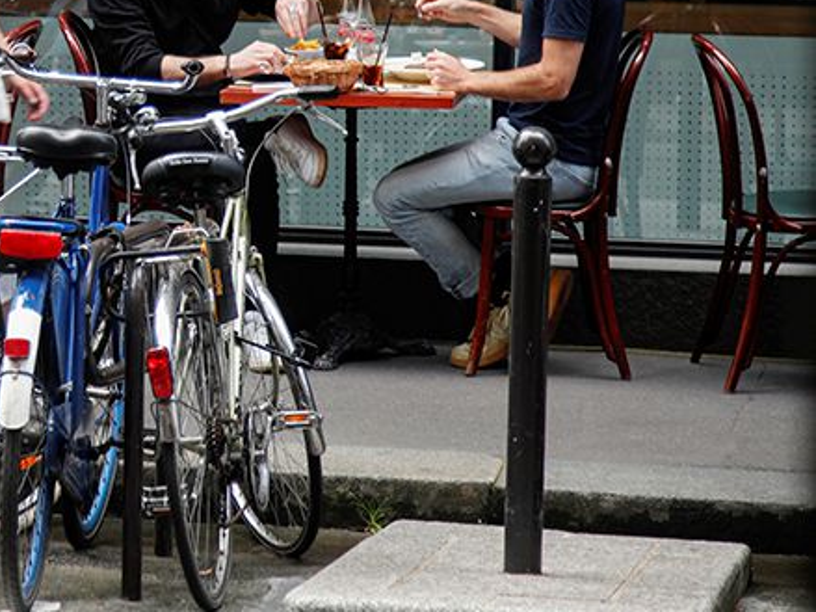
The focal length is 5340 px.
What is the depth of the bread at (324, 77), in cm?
1636.7
